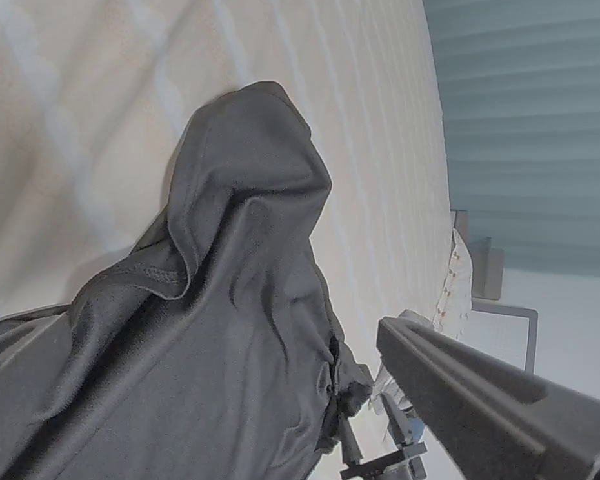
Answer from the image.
what depth is the spot at pixel (384, 161) at
(Unit: inches) Use a full sentence. -> As far as I can tell, the spot at pixel (384, 161) is 21.5 inches from the camera.
Please estimate how far the spot at pixel (476, 142) lies from the spot at pixel (522, 209). (Unit: inches) Use a full sentence. -> The real-world distance between the spot at pixel (476, 142) and the spot at pixel (522, 209) is approximately 18.7 inches.
The spot at pixel (433, 107) farther than the spot at pixel (305, 451) by (inches)? Use a full sentence. -> The difference in camera distance, the spot at pixel (433, 107) minus the spot at pixel (305, 451), is 21.7 inches.
how far away is the spot at pixel (522, 209) from the camera in this shot
(Unit: inches) Use a full sentence. -> The camera sees the spot at pixel (522, 209) at a depth of 64.3 inches.
Where along the depth axis is the spot at pixel (419, 347), counting from the camera (inches)? Use a full sentence. -> The camera is separated from the spot at pixel (419, 347) by 3.4 inches.
Tell me if the spot at pixel (444, 68) is beyond 30 inches from the camera. True or false? -> true
Is the spot at pixel (476, 142) less than 30 inches away from where the picture was taken? True or false? -> false
